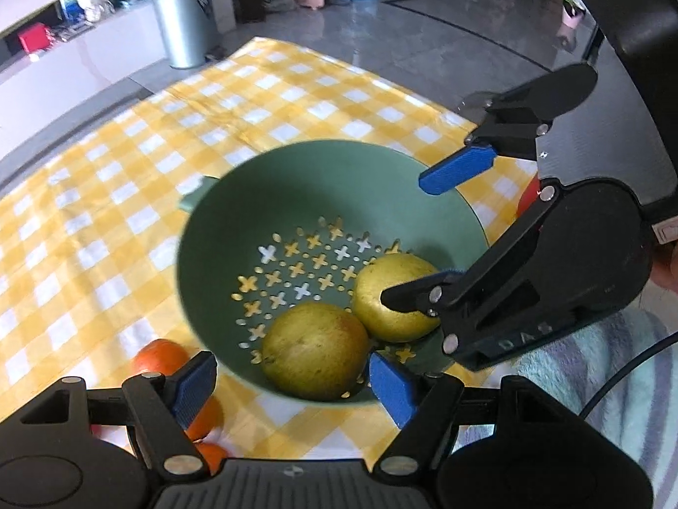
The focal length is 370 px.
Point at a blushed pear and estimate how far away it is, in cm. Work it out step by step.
Location: (316, 344)
Endpoints: (299, 397), (329, 304)
Apparent span = sqrt((329 - 299)^2 + (397 - 304)^2) = 98 px
Real span ≈ 5.8 cm
Depth = focal length * real span / apparent span = 370 * 5.8 / 98 = 21.9 cm
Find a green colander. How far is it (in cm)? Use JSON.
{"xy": [212, 257], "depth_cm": 25.5}
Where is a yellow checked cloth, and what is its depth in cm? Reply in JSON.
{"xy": [45, 237], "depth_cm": 34.7}
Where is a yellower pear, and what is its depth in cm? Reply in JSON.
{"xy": [379, 275], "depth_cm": 23.1}
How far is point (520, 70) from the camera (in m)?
1.323
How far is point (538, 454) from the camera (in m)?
0.055
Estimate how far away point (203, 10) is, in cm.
119.4
